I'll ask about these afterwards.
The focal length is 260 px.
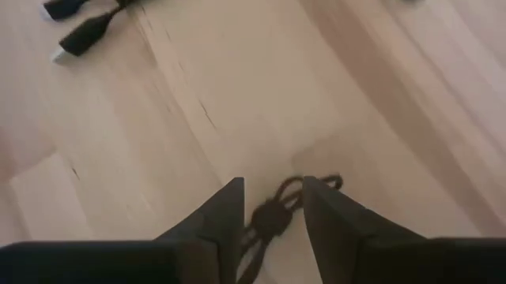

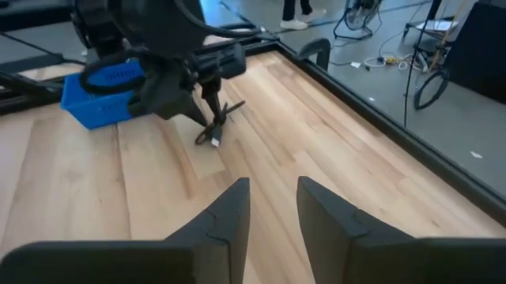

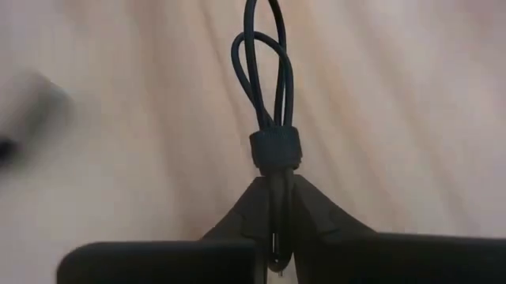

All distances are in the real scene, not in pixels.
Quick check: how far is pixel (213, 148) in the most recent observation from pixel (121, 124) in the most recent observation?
A straight line from pixel (213, 148) in the most recent observation to pixel (121, 124) in the most recent observation would be 5.5 centimeters long.

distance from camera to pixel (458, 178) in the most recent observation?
Measured from the camera, pixel (458, 178) in the most recent observation is 13.6 centimeters away.

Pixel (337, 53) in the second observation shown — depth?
Pixel (337, 53) in the second observation shown appears at a camera distance of 250.4 centimeters.

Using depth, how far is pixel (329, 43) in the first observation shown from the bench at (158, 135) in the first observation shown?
The distance of pixel (329, 43) in the first observation shown from the bench at (158, 135) in the first observation shown is about 13.4 centimeters.

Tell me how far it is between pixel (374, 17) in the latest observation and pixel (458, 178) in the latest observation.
The actual distance between pixel (374, 17) in the latest observation and pixel (458, 178) in the latest observation is close to 10.6 centimeters.

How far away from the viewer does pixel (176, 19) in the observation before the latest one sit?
The camera sees pixel (176, 19) in the observation before the latest one at a depth of 23.3 centimeters.

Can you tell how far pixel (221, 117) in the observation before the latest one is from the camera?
The estimated depth of pixel (221, 117) in the observation before the latest one from the camera is 41.2 centimeters.

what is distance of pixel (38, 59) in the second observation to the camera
The camera's distance to pixel (38, 59) in the second observation comes out to 63.9 centimeters.

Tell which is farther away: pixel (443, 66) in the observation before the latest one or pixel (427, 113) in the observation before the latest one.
For pixel (443, 66) in the observation before the latest one versus pixel (427, 113) in the observation before the latest one, the deeper object is pixel (443, 66) in the observation before the latest one.

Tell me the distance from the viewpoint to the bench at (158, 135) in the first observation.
In camera coordinates, the bench at (158, 135) in the first observation has a depth of 17.7 centimeters.

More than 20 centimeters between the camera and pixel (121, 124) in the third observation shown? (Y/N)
N

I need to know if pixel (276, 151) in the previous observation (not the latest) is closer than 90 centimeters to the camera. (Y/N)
Y

